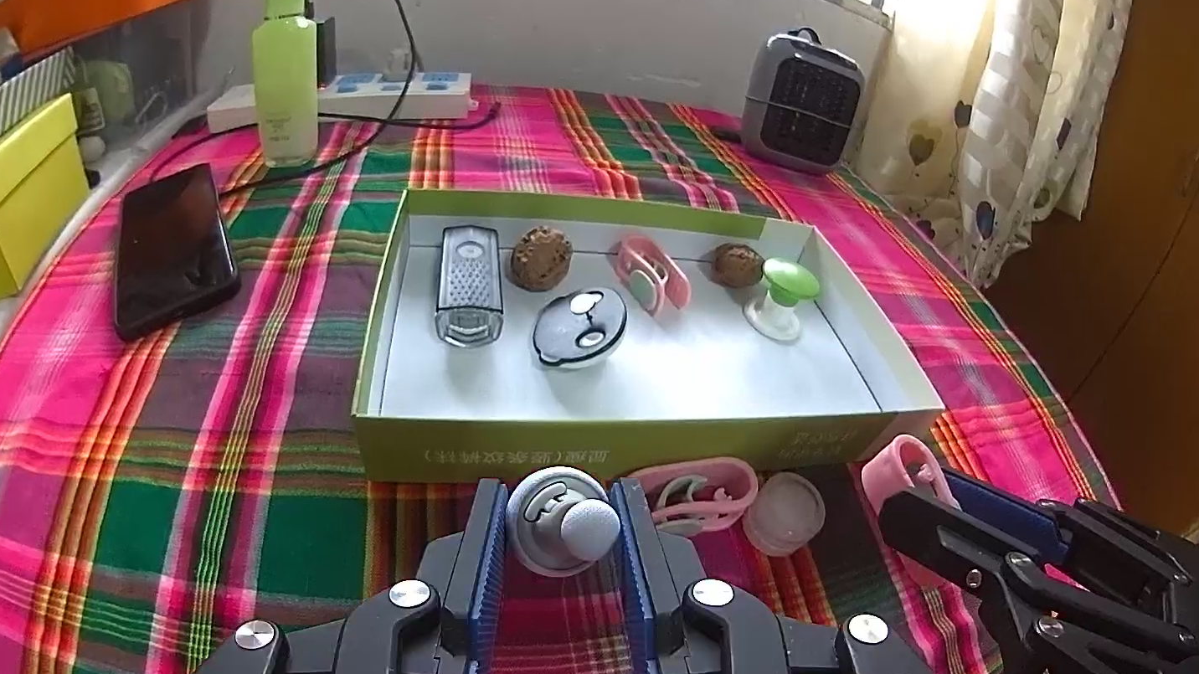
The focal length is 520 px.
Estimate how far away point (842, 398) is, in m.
0.228
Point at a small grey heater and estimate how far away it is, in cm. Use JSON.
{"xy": [803, 100], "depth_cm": 40.3}
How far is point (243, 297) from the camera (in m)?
0.222
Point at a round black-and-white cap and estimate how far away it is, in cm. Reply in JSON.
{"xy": [581, 328], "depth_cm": 20.8}
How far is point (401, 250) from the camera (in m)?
0.234
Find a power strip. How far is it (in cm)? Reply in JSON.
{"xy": [399, 94], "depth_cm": 38.5}
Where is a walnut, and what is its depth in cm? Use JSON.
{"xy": [542, 257], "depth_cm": 23.4}
